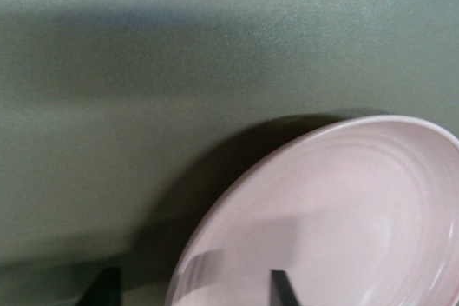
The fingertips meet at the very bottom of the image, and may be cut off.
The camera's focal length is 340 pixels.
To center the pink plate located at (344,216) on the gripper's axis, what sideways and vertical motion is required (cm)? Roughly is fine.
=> 8 centimetres to the right / 3 centimetres up
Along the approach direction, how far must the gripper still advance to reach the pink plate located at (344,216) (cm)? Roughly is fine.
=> 3 centimetres
